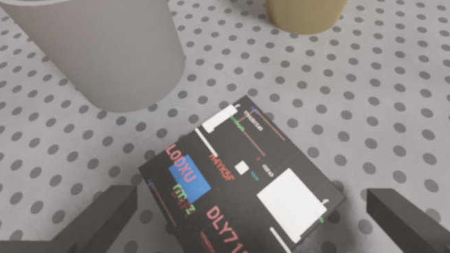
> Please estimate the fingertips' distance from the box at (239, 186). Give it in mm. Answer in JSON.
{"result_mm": 7}
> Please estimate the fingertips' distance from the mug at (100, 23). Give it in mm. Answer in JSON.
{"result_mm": 107}
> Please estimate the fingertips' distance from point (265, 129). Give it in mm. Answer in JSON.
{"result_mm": 35}
